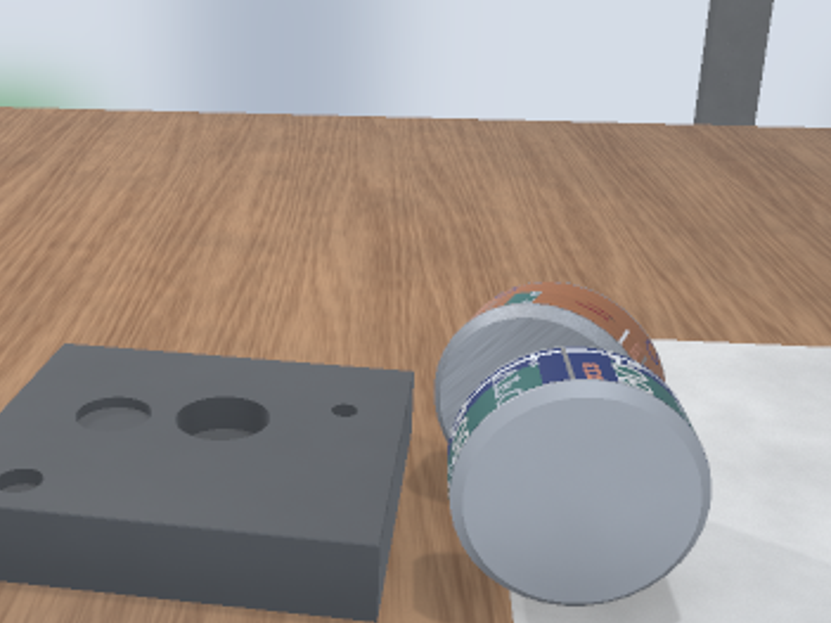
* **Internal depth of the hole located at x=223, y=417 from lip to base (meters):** 0.015
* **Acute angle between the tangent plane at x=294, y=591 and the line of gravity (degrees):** 0
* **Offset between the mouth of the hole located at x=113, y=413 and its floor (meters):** 0.005
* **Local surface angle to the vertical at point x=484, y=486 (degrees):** 0
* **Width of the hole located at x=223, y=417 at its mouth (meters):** 0.037
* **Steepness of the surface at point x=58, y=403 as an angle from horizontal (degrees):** 0
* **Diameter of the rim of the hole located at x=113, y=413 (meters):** 0.030
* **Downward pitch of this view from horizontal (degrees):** 22
